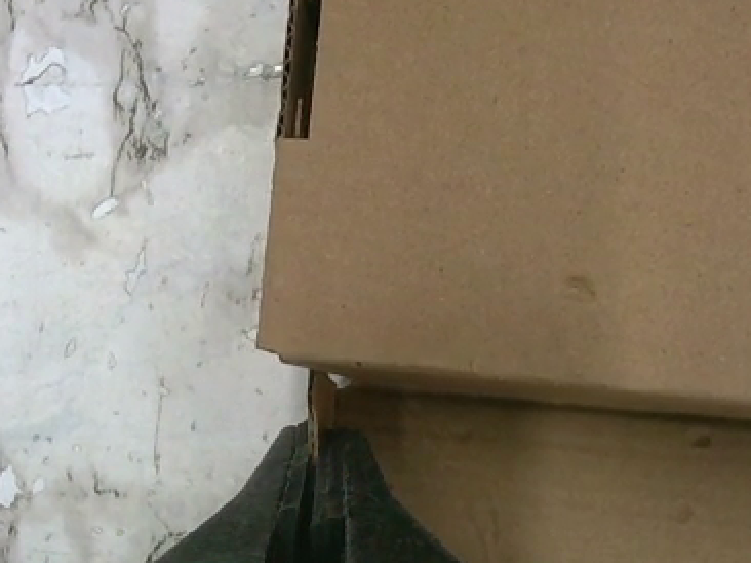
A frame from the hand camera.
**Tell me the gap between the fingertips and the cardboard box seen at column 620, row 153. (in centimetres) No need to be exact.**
My estimate: 7 cm.

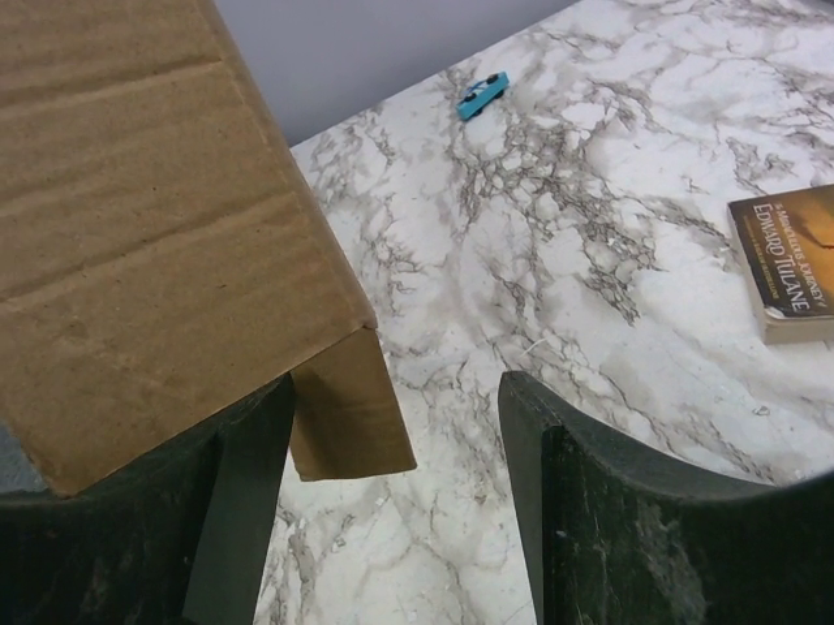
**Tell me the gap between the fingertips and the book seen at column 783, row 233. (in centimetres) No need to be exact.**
My estimate: 36 cm.

